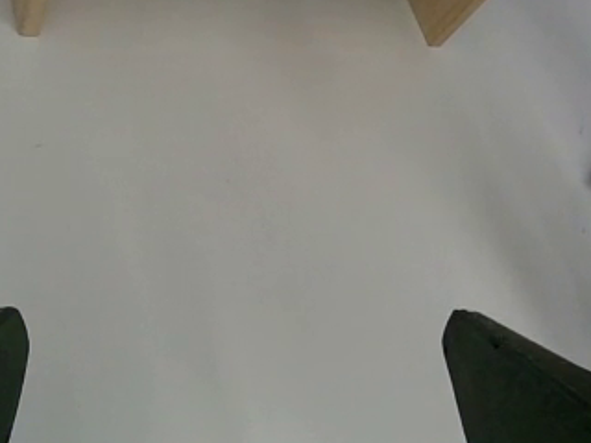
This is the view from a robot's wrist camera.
Length of the straight line joining the surface at (516,61) and the surface at (458,83)? Answer: approximately 3.9 inches
Distance of the surface at (128,137) relative to the surface at (547,257)? Answer: approximately 15.0 inches
I'd like to know which is nearer the camera: the surface at (318,390) or the surface at (516,61). Answer: the surface at (318,390)
The surface at (414,122) is how far from the camera? Answer: approximately 25.5 inches
For this image, is the camera closer to the surface at (163,368) or not, when compared with the surface at (458,83)? Write 1 for yes and 0 for no. Answer: 1
Find the real distance, not the image one, between the surface at (414,122) and the surface at (318,390). Answer: approximately 10.7 inches
